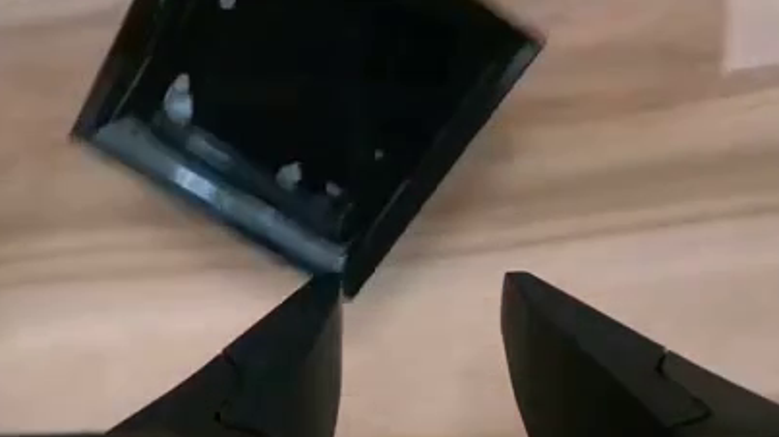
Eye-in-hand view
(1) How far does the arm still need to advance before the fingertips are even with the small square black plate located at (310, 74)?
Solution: The small square black plate is 28 millimeters ahead.
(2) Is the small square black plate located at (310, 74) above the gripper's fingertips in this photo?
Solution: Yes.
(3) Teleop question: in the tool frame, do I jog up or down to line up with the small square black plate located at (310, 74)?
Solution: Go up.
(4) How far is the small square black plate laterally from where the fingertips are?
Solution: From here, 22 millimeters to the left.
